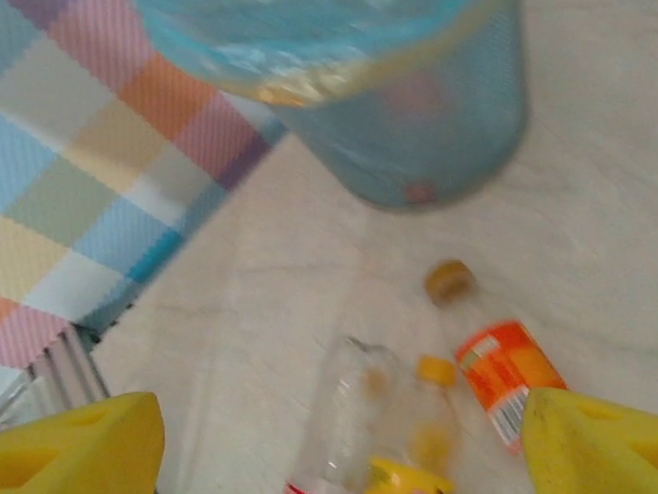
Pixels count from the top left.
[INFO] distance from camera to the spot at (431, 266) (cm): 45.2
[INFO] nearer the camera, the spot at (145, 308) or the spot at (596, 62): spot at (596, 62)
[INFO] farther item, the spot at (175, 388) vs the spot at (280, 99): spot at (175, 388)
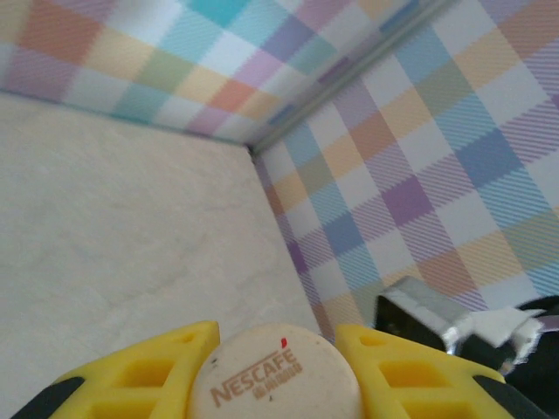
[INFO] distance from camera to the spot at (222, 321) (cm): 61.5
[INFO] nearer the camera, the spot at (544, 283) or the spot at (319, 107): spot at (544, 283)
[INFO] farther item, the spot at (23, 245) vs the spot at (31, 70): spot at (31, 70)
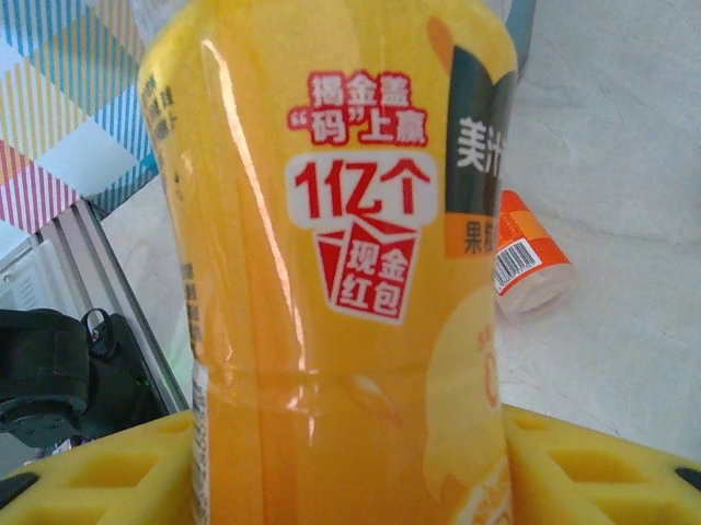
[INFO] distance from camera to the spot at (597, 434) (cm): 7.4
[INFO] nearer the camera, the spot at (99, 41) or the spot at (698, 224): spot at (698, 224)
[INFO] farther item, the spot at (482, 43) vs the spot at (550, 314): spot at (550, 314)
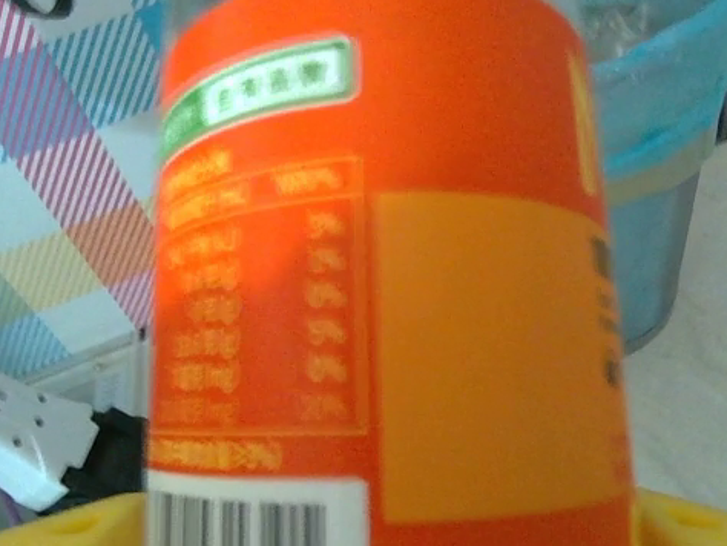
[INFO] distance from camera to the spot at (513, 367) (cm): 6.6
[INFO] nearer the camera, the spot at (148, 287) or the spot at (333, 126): spot at (333, 126)
